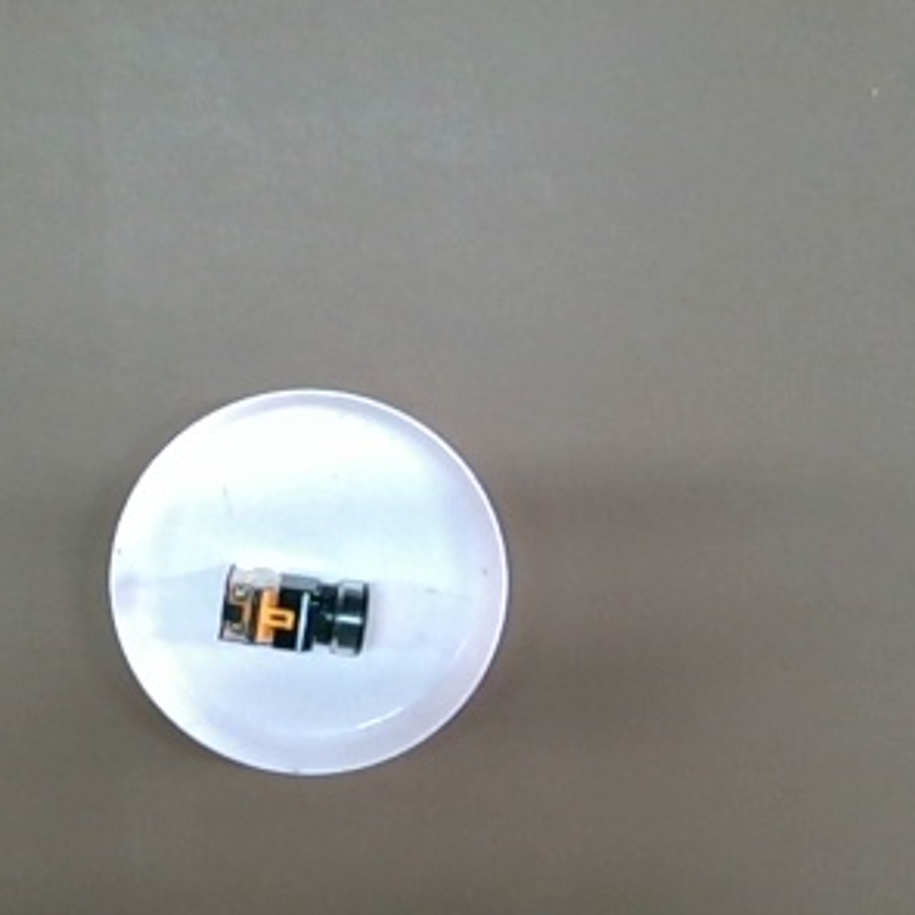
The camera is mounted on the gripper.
<question>How wide is the white plate at (321, 485) from the gripper's point of view?</question>
<answer>Approximately 18.6 cm</answer>
